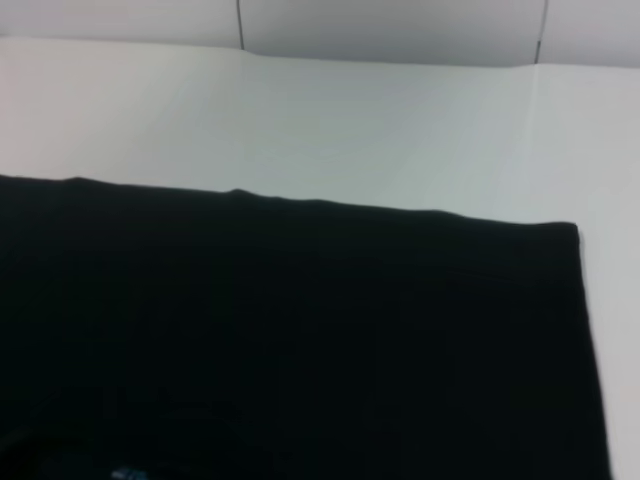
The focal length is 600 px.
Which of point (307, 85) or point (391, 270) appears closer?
point (391, 270)

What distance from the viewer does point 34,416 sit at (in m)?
0.334

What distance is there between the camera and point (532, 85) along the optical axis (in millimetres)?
730

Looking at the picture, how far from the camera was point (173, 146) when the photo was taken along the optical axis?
61.8 centimetres

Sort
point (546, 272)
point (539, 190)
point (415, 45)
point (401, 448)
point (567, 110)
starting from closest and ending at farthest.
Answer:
point (401, 448)
point (546, 272)
point (539, 190)
point (567, 110)
point (415, 45)

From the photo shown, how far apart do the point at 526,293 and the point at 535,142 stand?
245mm

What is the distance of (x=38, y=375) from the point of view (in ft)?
1.181

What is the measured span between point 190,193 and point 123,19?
1.500 feet

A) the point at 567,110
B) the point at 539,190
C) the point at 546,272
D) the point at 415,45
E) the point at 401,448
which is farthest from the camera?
the point at 415,45

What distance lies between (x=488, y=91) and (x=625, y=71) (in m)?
0.188

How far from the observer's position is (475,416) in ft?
1.071

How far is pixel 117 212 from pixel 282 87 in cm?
31.3

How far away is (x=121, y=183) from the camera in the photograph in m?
0.556

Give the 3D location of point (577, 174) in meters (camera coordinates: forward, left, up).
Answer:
(0.546, -0.225, 0.060)

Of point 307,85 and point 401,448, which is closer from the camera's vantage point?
point 401,448

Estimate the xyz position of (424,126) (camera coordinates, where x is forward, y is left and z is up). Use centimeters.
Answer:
(64.0, -10.4, 12.2)

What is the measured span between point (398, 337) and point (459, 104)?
15.43 inches

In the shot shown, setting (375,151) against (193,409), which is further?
(375,151)

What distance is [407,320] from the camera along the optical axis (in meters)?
0.390

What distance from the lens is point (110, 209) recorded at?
1.684 feet

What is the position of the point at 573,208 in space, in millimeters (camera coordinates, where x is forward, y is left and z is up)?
(499, -202, 27)

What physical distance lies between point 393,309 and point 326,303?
1.76 inches

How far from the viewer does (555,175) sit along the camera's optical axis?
0.547 metres
